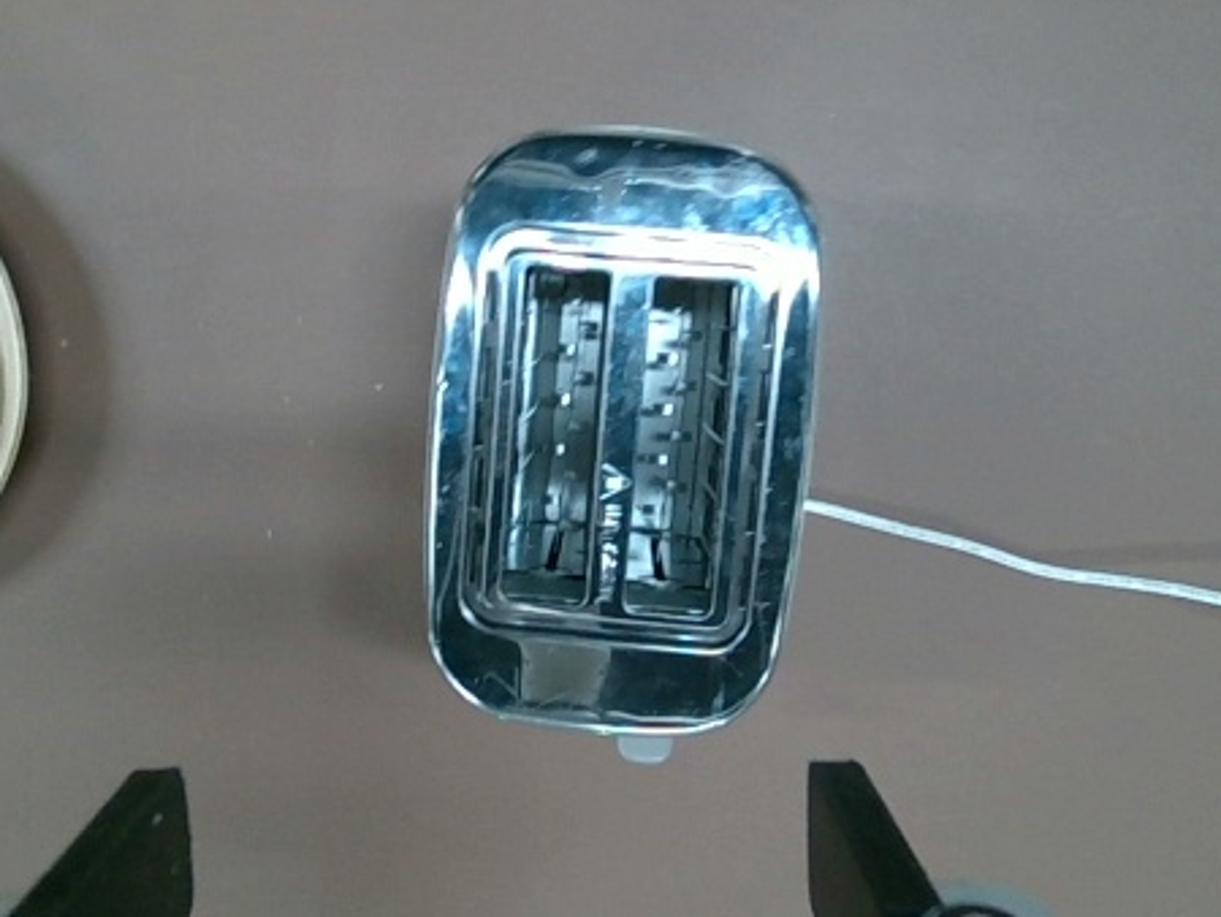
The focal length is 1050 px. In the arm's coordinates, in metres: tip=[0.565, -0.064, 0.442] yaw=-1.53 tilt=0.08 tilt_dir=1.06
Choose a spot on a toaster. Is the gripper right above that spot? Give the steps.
Toaster: at (630, 451)
Where the gripper would land: (586, 482)
Error right in the image ≈ 0.020 m
Error up in the image ≈ 0.018 m
Image right, in the arm's axes = (cos(yaw), sin(yaw)) = (cos(-1.53), sin(-1.53)) = (0.041, -0.999)
Image up, in the arm's axes = (-sin(yaw), cos(yaw)) = (0.999, 0.041)
Move = error right × image right + error up × image up = 0.020 × (0.041, -0.999) + 0.018 × (0.999, 0.041) = (0.019, -0.019) m
Target = tip + move = (0.565, -0.064) + (0.019, -0.019) = (0.584, -0.083) m
Distance to move = √(0.019² + (-0.019)²) = 0.027 m
Lined up (within 0.02 m)? 0.027 ≥ 0.02, so no
